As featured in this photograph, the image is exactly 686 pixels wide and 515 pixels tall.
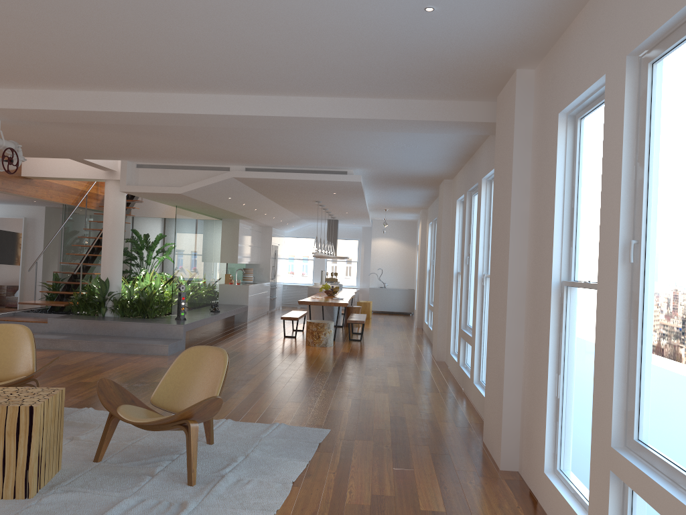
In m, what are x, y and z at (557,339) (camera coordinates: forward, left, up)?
(3.51, -1.27, -0.49)

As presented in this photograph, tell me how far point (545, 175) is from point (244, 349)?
6353mm

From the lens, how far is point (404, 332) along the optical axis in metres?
12.5

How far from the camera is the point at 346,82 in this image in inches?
183

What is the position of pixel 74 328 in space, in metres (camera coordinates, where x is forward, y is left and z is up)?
(8.95, 4.04, -1.06)

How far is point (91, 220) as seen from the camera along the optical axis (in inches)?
484

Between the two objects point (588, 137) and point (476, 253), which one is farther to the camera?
point (476, 253)

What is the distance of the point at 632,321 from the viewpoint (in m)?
2.52

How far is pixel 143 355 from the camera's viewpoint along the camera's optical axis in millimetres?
8231

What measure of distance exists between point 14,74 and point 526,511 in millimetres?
4940

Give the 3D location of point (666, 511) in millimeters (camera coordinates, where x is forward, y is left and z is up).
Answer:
(2042, -1111, -874)

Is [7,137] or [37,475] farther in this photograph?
[7,137]

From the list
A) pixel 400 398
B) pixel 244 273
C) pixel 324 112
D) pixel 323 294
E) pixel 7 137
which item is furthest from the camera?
pixel 244 273

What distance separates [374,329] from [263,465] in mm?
8851

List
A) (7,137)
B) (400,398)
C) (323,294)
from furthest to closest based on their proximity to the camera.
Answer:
(323,294) > (7,137) > (400,398)

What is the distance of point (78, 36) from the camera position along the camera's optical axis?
3.90 metres

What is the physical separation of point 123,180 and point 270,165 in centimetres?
212

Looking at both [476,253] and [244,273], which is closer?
[476,253]

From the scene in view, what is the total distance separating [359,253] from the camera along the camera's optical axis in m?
18.1

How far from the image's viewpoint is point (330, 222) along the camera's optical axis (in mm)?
15524

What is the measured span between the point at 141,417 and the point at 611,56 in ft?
10.9

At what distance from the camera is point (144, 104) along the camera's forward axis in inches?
204

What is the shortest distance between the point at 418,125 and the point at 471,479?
2937 mm
